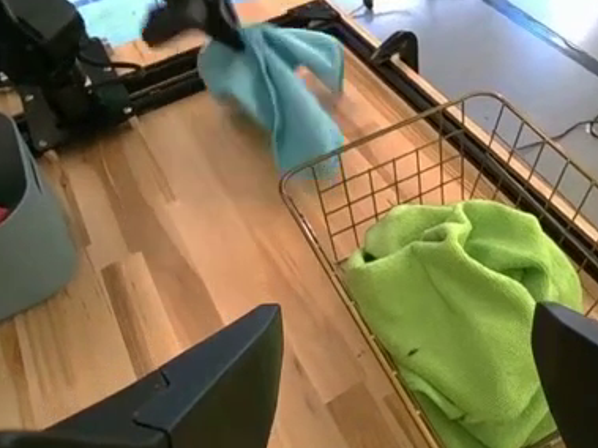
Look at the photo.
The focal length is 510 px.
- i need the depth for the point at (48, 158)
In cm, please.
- 69.5 cm.
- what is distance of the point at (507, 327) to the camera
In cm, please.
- 33.3 cm.
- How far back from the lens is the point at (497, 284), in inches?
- 13.2 in.
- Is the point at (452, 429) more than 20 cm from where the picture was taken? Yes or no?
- Yes.
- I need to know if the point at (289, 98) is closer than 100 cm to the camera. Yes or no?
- Yes.
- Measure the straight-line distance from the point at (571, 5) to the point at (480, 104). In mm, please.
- 855 mm.
